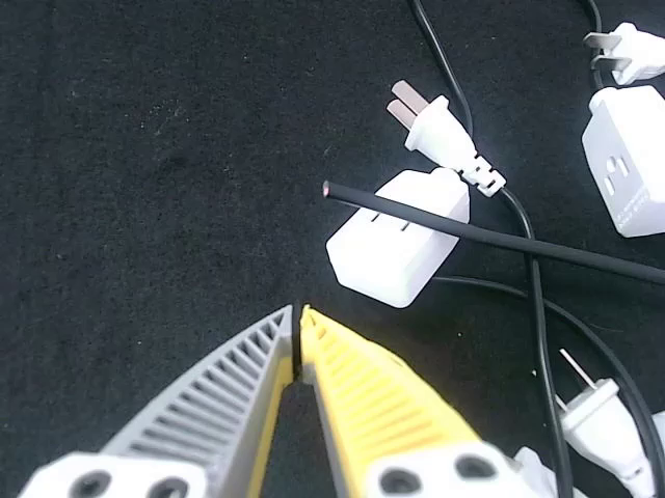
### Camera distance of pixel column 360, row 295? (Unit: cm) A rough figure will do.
around 17 centimeters

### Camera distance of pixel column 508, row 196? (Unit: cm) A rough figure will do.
around 18 centimeters

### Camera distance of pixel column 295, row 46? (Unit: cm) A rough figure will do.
around 22 centimeters

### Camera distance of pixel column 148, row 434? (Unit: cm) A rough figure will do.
around 8 centimeters

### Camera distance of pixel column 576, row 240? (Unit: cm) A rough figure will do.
around 18 centimeters

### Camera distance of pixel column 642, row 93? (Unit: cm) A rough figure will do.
around 17 centimeters

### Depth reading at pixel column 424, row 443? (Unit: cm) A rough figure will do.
around 8 centimeters

